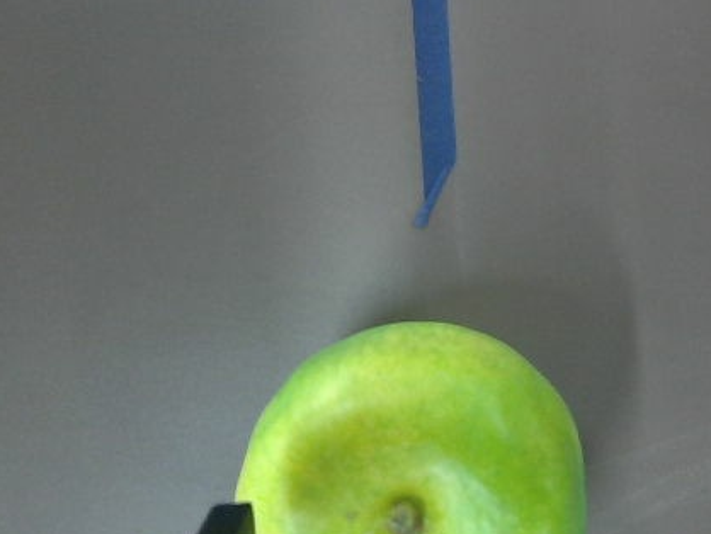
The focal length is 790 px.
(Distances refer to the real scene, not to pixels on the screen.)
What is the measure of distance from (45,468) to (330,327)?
98mm

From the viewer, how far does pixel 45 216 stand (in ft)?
0.81

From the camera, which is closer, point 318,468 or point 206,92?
point 318,468

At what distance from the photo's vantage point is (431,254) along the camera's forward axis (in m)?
0.23

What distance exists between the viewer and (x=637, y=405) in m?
0.22

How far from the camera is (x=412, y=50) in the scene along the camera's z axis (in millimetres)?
223

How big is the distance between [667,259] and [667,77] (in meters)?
0.05

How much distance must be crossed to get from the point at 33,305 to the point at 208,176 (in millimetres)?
67

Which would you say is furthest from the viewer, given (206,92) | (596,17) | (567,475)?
(206,92)

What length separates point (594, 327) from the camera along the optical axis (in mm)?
219

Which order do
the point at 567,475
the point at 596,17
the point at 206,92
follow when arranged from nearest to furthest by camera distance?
the point at 567,475, the point at 596,17, the point at 206,92

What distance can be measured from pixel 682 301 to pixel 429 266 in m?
0.07

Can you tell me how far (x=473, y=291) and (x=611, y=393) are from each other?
48 mm

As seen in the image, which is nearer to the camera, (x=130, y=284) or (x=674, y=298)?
(x=674, y=298)

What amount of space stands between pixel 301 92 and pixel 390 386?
0.10 m

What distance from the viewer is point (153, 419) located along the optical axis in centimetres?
24.4

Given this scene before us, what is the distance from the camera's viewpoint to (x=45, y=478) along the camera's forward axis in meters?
0.25

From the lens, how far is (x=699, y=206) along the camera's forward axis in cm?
21.2

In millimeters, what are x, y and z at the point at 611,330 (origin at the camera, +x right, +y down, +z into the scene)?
(72, 18, 218)

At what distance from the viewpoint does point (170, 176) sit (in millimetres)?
238

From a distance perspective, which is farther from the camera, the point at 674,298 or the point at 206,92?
the point at 206,92

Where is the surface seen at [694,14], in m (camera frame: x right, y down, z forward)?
(0.094, -0.070, 0.209)

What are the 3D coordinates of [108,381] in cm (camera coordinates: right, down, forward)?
(-7.3, 3.4, 24.6)
